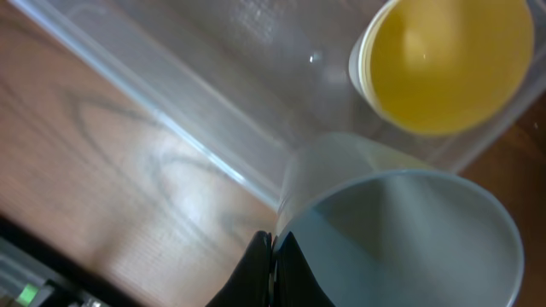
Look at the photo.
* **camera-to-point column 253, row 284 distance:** 6.6 cm.
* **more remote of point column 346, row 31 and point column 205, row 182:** Point column 205, row 182.
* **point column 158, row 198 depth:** 28.5 cm.
